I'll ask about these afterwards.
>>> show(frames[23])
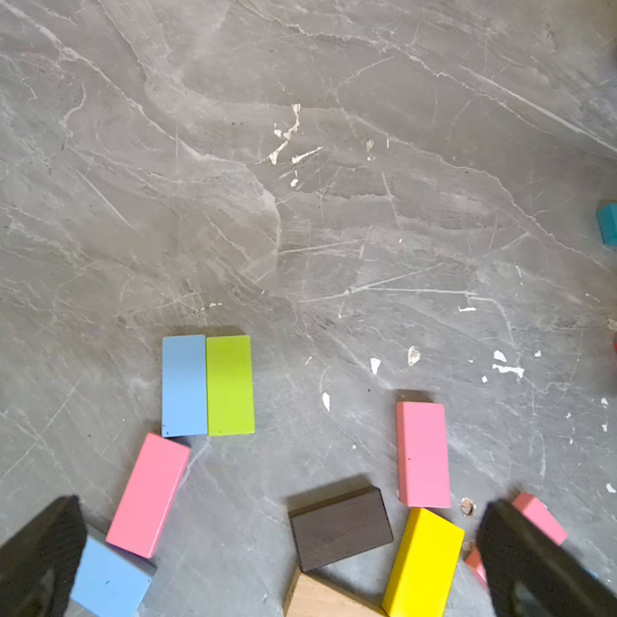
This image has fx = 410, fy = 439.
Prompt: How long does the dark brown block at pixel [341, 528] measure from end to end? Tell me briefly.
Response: About 5.9 cm, I think.

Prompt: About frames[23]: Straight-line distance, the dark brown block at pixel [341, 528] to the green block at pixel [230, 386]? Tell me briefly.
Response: Close to 10.6 cm.

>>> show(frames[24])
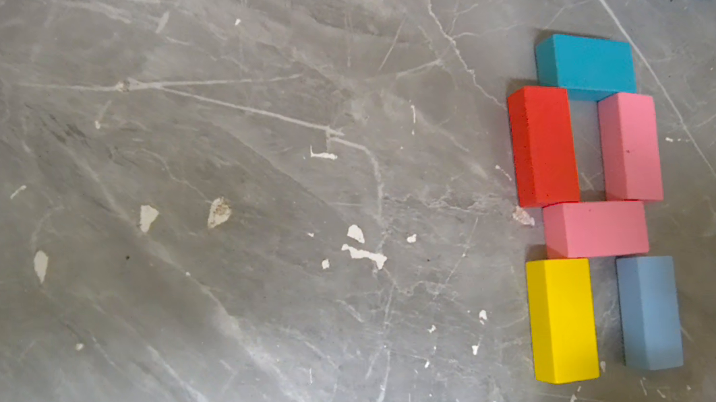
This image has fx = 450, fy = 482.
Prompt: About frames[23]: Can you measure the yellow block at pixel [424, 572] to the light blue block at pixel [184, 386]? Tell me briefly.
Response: Looks like 18.1 cm.

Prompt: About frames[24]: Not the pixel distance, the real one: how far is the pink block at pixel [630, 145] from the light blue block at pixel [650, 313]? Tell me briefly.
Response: Somewhere around 9.3 cm.

